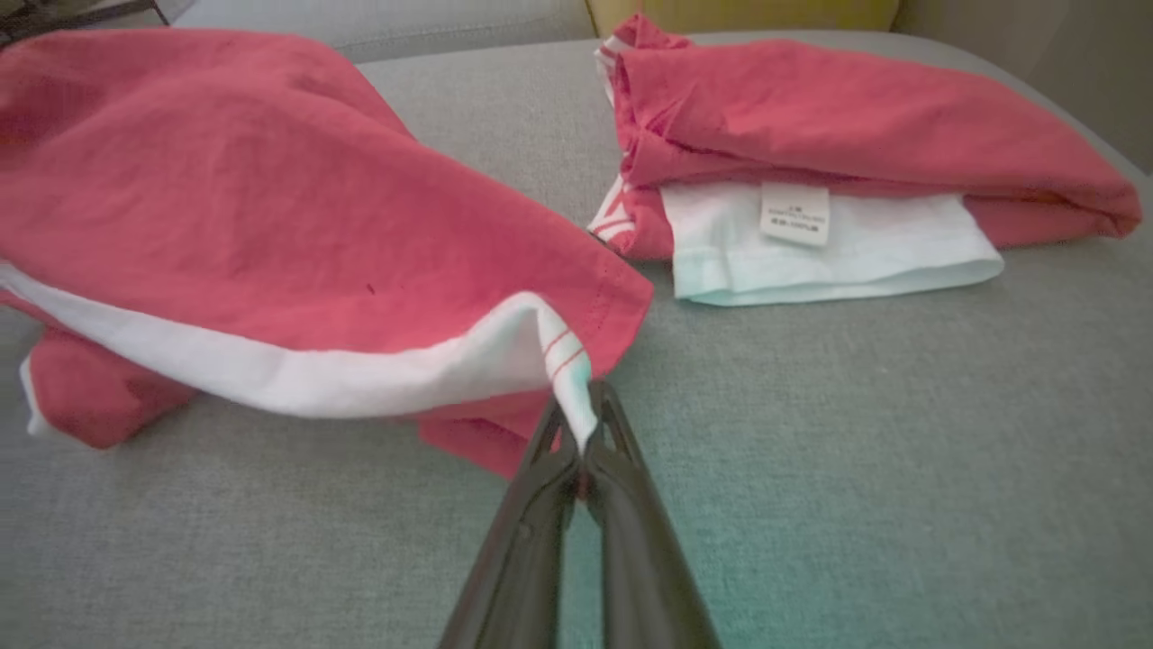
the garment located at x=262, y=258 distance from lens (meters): 0.145
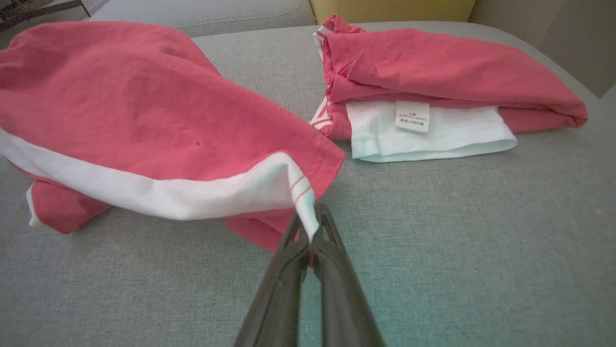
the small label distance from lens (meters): 0.185
